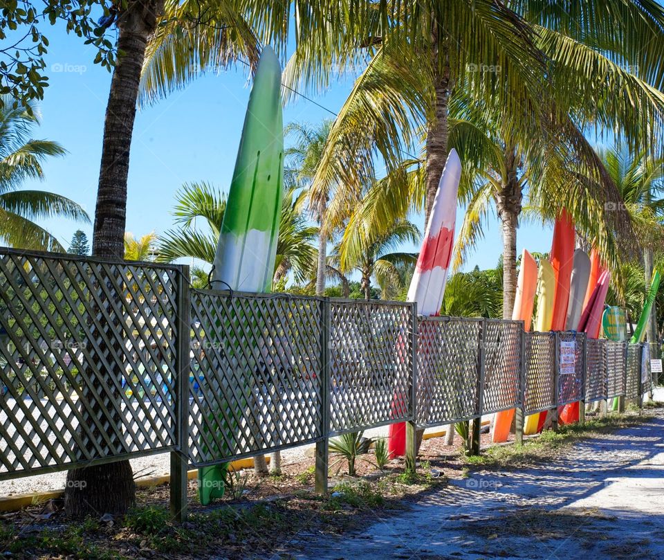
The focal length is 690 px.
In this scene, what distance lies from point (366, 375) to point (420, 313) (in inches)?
91.2

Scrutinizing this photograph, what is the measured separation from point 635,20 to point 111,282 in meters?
8.66

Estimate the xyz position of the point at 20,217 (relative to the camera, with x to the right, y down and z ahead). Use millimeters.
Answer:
(-8823, -1763, 19578)

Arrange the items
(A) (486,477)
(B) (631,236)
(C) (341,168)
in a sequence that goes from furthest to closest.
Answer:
(B) (631,236)
(C) (341,168)
(A) (486,477)

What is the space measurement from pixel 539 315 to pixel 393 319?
20.9ft

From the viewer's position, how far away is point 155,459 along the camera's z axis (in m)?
10.4

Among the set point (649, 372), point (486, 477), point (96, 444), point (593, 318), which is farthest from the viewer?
point (649, 372)

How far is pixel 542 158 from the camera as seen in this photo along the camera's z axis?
11.2 m

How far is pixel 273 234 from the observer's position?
743 centimetres

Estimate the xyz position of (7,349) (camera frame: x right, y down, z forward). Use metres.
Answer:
(-1.90, 0.41, 4.05)

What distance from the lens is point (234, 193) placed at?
7.09 m

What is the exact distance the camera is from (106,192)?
581cm

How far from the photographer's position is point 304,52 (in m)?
8.61

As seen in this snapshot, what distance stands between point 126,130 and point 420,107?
5303 millimetres

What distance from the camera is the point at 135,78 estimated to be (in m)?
6.00

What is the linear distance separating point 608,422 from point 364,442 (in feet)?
24.8

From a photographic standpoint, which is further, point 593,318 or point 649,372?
point 649,372

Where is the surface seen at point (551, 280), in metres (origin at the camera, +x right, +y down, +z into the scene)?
(4.31, 0.01, 13.56)

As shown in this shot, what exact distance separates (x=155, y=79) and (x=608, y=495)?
814cm

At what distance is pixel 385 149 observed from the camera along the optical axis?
33.0 ft

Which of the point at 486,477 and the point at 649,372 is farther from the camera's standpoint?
the point at 649,372

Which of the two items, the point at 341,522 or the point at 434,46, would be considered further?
the point at 434,46

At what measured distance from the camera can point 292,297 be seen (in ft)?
21.3
